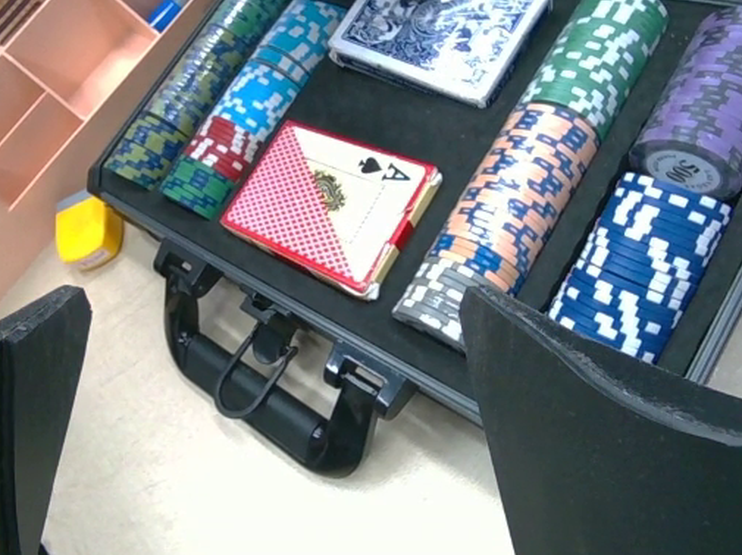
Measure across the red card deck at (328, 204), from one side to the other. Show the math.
True size ≈ 6.4 cm
Opposite edges: (298, 263), (360, 144)
Apparent size = sqrt((360 - 298)^2 + (263 - 144)^2) = 134 px
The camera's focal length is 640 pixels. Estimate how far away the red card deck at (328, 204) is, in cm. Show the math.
Depth = focal length * true size / apparent size = 640 * 6.4 / 134 = 30.6 cm
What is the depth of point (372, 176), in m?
0.29
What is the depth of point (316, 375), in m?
0.32
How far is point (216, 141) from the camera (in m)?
0.34
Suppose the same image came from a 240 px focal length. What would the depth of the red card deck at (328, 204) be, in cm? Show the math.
Depth = focal length * true size / apparent size = 240 * 6.4 / 134 = 11.5 cm
